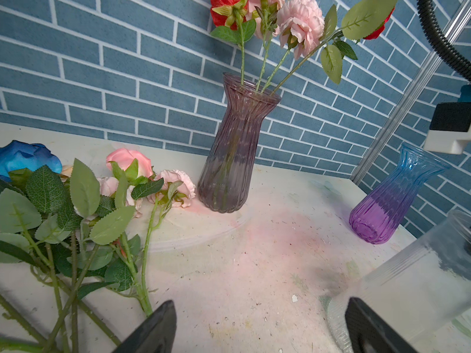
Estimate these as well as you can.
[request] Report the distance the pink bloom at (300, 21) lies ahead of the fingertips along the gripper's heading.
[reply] Measured along the approach axis, the fingertips are short of the pink bloom at (300, 21) by 12.3 inches.
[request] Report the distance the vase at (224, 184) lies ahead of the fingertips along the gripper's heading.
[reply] Measured along the approach axis, the fingertips are short of the vase at (224, 184) by 10.4 inches.
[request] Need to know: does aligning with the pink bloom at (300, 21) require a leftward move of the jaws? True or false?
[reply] False.
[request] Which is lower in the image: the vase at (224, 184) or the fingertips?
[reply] In the image, the fingertips appear lower than the vase at (224, 184).
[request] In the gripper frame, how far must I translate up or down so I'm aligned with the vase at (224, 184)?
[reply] The up/down offset of the vase at (224, 184) from the tool axis, in the gripper's own frame, is 2.7 inches down.
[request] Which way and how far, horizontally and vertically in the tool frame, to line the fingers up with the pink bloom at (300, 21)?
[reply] The in-plane displacement from the gripper axis to the pink bloom at (300, 21) amounts to 2.3 inches right and 6.5 inches up.
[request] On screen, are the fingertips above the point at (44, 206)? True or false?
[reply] False.
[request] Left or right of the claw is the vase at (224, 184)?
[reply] With respect to the fingers, the vase at (224, 184) is located on the left.
